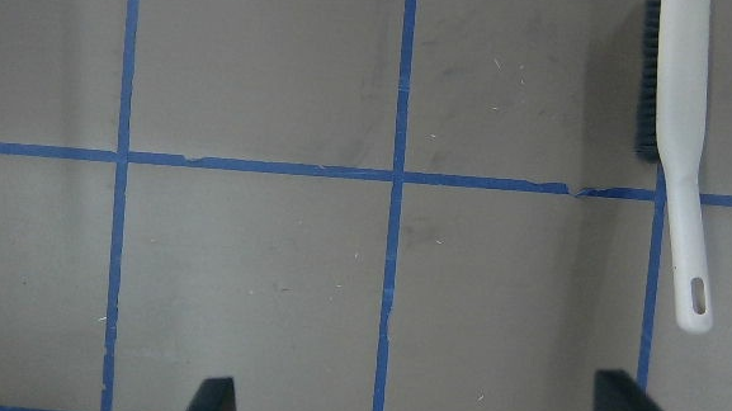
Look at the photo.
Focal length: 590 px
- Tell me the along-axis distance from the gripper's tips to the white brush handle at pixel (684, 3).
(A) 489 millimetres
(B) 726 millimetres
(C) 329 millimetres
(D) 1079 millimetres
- (C)
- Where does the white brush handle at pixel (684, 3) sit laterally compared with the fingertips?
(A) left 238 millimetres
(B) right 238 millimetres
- (B)
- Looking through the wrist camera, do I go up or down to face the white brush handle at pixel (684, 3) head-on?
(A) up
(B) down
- (A)
